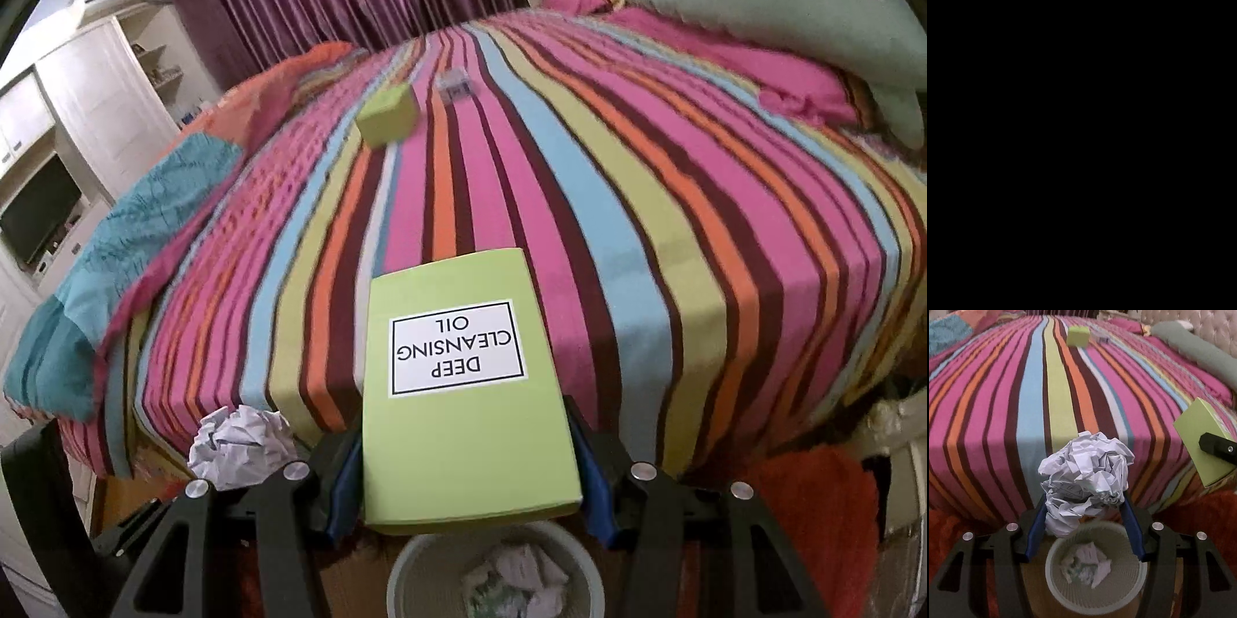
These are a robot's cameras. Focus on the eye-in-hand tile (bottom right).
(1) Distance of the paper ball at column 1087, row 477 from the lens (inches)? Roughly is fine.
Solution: 3 inches
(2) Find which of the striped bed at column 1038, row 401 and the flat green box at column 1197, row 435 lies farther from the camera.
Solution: The striped bed
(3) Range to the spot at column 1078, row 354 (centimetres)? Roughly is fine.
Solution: 29 centimetres
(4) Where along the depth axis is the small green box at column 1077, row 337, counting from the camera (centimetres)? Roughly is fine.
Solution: 29 centimetres
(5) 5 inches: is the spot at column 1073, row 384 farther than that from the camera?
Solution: Yes
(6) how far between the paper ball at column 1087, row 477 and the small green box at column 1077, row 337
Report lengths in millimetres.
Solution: 384 millimetres
